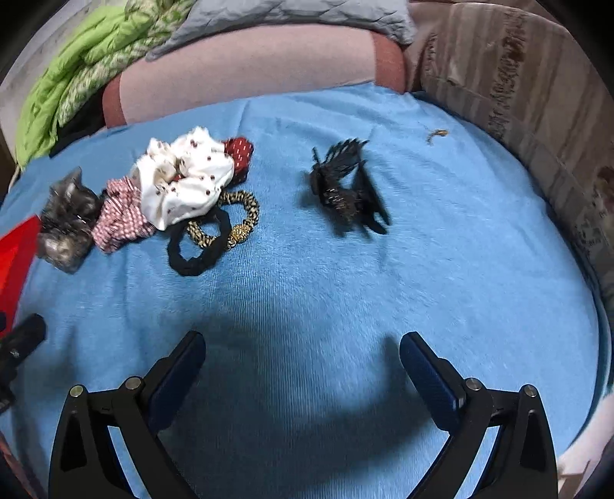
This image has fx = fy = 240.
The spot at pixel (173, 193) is 4 cm above the bed.
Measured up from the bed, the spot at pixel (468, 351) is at 0 cm.
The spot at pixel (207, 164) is 4 cm above the bed.
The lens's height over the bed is 13 cm.
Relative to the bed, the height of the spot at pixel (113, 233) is 2 cm.
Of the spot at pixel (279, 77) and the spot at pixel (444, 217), the spot at pixel (444, 217) is lower.
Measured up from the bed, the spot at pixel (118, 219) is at 2 cm.
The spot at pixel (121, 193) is 3 cm above the bed.
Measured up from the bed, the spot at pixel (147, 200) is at 4 cm.
